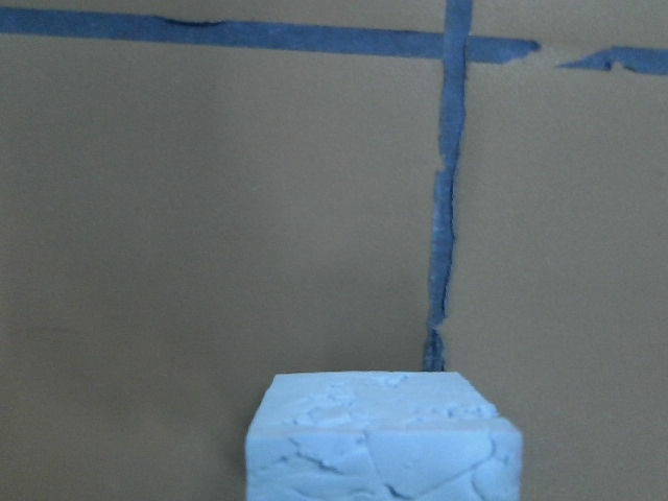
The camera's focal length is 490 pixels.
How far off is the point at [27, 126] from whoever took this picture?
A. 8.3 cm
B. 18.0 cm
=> B
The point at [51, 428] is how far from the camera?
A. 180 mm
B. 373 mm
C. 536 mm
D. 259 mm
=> A
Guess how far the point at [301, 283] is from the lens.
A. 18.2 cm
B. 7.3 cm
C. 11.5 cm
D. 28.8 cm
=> A
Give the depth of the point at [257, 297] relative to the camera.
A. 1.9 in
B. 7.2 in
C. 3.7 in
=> B
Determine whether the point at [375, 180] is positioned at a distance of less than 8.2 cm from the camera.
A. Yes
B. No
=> B
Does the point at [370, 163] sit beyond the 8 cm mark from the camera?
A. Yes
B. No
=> A
